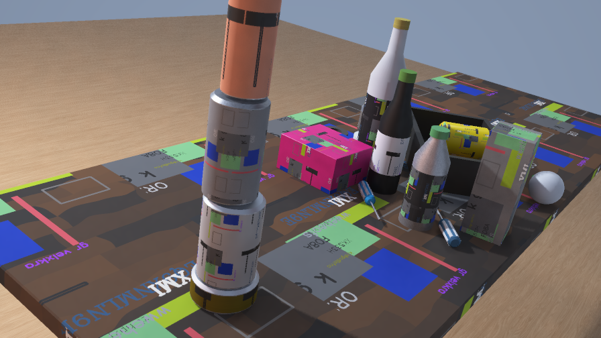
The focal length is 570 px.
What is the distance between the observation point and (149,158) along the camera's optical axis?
3.477 feet

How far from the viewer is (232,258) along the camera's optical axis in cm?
66.1

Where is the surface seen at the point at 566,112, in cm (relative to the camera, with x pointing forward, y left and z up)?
(185.4, -86.3, 18.4)

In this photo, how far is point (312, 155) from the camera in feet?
3.42

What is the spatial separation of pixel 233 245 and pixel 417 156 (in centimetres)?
40.3

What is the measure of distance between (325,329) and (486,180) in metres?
0.41

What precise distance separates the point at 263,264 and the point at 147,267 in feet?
0.52

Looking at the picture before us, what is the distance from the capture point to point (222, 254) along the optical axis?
658 mm

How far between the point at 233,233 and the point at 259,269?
16.2cm

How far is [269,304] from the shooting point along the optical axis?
2.382 feet

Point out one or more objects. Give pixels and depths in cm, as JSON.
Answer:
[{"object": "box", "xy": [324, 157], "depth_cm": 102.6}, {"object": "screwdriver", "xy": [449, 231], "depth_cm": 93.8}, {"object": "can", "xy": [234, 149], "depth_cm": 60.9}, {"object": "bottle", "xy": [392, 138], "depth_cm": 102.8}]

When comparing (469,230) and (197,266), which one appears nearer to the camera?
(197,266)

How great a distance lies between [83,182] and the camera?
37.02 inches

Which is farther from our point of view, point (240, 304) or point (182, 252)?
point (182, 252)

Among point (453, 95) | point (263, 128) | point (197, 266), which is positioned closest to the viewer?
point (263, 128)

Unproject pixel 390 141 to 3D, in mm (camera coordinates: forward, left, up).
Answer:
(1031, -163, 50)

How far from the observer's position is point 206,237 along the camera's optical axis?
0.66 m

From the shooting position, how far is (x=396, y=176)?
1.06 meters
